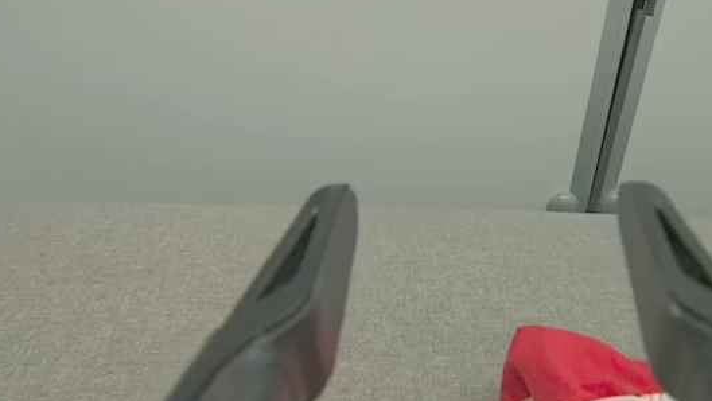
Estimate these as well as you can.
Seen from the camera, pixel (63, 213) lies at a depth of 0.490 m.
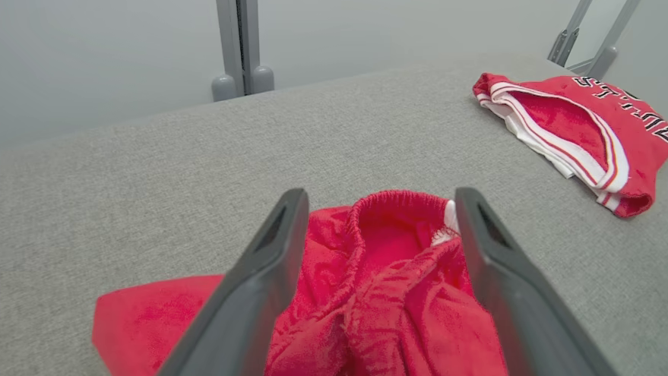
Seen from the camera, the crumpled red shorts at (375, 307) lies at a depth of 0.121 m.
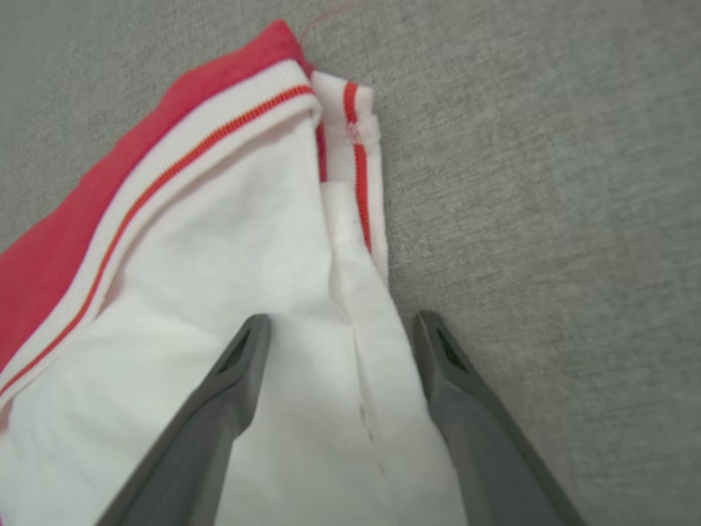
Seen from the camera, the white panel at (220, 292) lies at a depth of 0.099 m.
